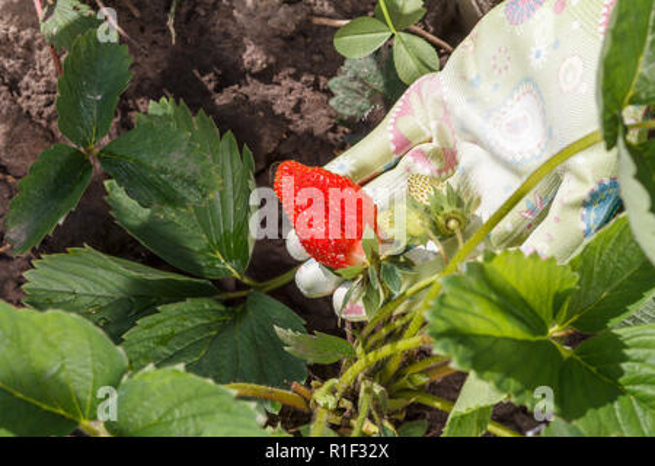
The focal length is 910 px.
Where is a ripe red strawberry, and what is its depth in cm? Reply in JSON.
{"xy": [326, 213], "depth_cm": 34.2}
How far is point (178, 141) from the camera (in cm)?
34.3
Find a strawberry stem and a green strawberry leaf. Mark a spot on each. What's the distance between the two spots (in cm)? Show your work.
Strawberry stem: at (485, 233), depth ≈ 28.2 cm
Green strawberry leaf: at (105, 289), depth ≈ 37.7 cm
Offset across the image ≈ 14.3 cm
Depth offset = 37.7 - 28.2 = 9.5 cm
Distance = sqrt(offset across the image^2 + depth offset^2) = sqrt(14.3^2 + 9.5^2) = 17.2 cm
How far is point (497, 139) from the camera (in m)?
0.352
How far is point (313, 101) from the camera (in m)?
0.441
